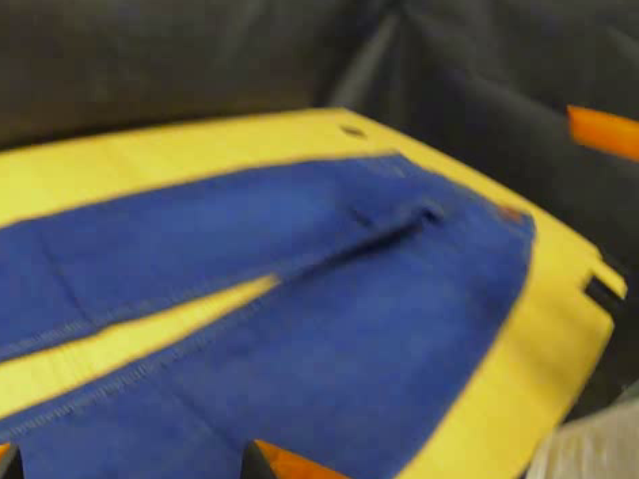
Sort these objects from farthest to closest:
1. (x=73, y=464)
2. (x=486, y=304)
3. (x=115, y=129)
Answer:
(x=115, y=129), (x=486, y=304), (x=73, y=464)

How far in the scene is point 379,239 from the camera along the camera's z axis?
1.604 feet

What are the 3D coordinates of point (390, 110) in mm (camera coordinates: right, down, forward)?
(180, -322, 950)

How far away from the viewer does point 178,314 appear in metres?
0.330

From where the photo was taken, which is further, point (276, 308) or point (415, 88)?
point (415, 88)

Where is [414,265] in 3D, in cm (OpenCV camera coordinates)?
(10.4, 2.8, 46.0)

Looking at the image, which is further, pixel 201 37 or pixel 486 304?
pixel 201 37

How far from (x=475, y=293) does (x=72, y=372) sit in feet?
1.255

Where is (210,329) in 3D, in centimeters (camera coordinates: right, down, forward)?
(-8.2, 7.9, 32.1)

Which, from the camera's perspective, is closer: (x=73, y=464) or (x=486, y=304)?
(x=73, y=464)

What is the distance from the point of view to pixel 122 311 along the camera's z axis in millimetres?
316

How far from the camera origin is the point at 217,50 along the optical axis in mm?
668

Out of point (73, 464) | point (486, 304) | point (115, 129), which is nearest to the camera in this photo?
point (73, 464)

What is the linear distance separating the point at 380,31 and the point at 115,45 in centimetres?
55.9

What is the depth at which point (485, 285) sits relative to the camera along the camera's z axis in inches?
17.63

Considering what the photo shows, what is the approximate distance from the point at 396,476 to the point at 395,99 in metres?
0.873

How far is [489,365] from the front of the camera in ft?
1.154

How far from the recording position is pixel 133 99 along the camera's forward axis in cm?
62.2

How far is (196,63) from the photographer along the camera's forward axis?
2.158 ft

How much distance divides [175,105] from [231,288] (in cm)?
46.1

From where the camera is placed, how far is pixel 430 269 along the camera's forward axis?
45.6cm

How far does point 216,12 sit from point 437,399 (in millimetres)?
685

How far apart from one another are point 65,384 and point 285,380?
15.6 cm
